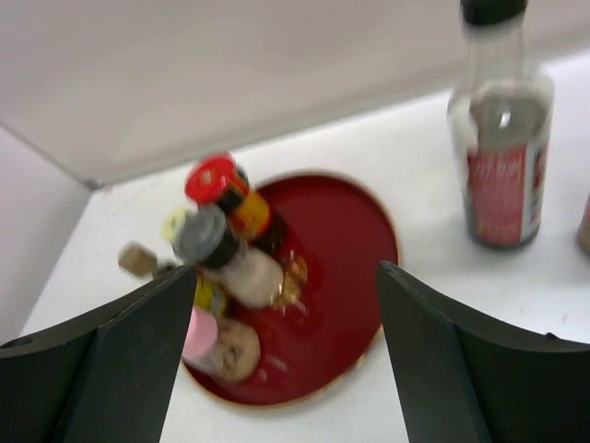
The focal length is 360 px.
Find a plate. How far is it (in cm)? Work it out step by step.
Location: (316, 336)
Edges: (260, 406), (353, 180)
Span in pixels = √((353 - 260)² + (406 - 180)²) = 244 px
Physical span ≈ 27.8 cm
Depth = focal length × physical span / span in pixels = 360 × 27.8 / 244 = 41.0 cm
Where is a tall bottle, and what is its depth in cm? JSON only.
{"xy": [501, 106], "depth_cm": 22.7}
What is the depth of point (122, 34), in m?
0.52
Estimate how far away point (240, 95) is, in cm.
59.0
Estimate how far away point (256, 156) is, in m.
0.61
